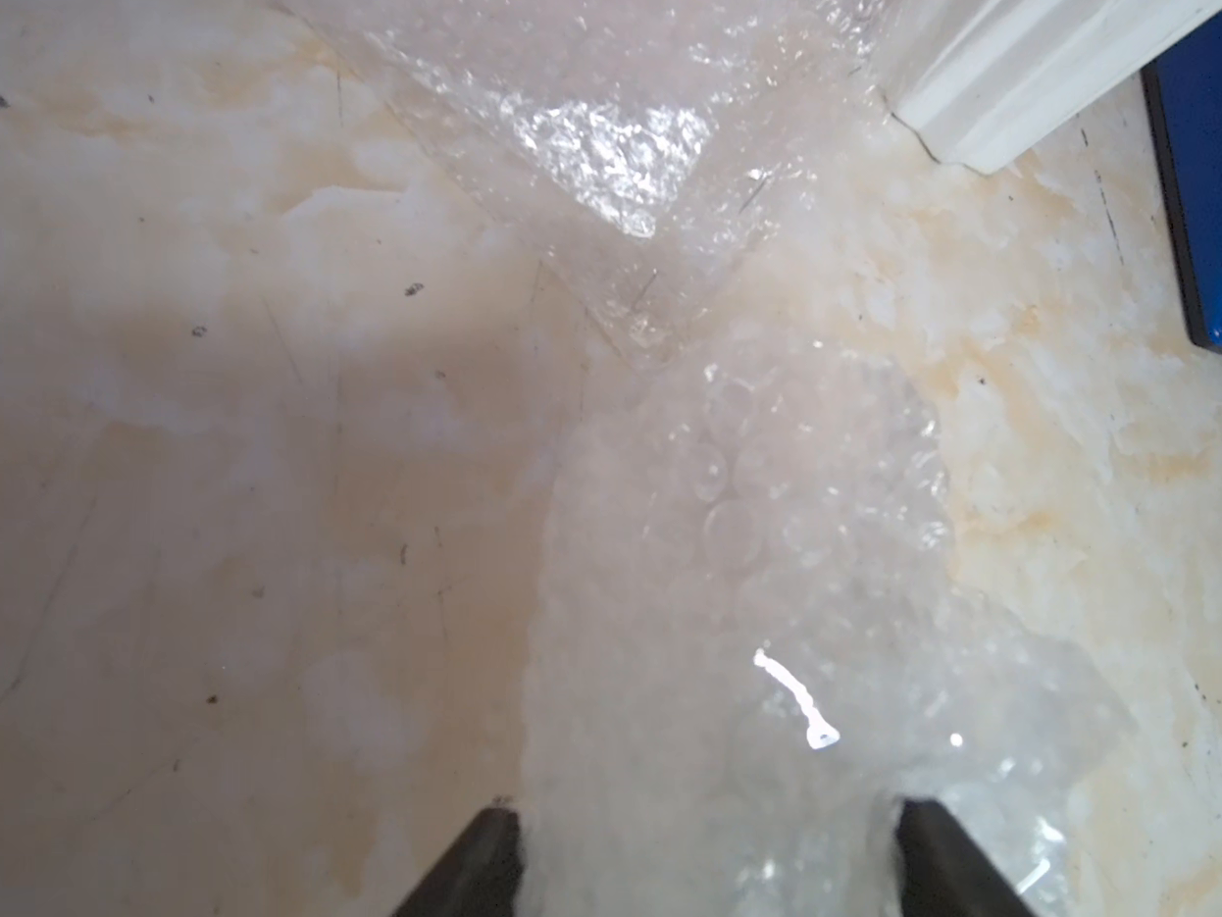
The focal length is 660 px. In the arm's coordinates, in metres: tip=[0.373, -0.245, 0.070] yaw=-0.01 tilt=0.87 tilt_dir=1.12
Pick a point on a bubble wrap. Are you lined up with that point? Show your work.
Bubble wrap: pixel (612, 44)
Spot straight below the gripper: (584, 784)
Gap right in the image ~ -0.012 m, after correcting for the viewing angle (in raw pixels, the point is right of the landing spot)
Gap up in the image ~ 0.154 m
Image right, in the arm's axes = (cos(yaw), sin(yaw)) = (cos(-0.01), sin(-0.01)) = (1.000, -0.010)
Image up, in the arm's axes = (-sin(yaw), cos(yaw)) = (0.010, 1.000)
Move = gap right * image right + gap up * image up = -0.012 * (1.000, -0.010) + 0.154 * (0.010, 1.000) = (-0.010, 0.154) m
Target = tip + move = (0.373, -0.245) + (-0.010, 0.154) = (0.363, -0.091) m
Distance to move = sqrt((-0.010)**2 + 0.154**2) = 0.154 m
Lined up (within 0.02 m)? 0.154 >= 0.02, so no
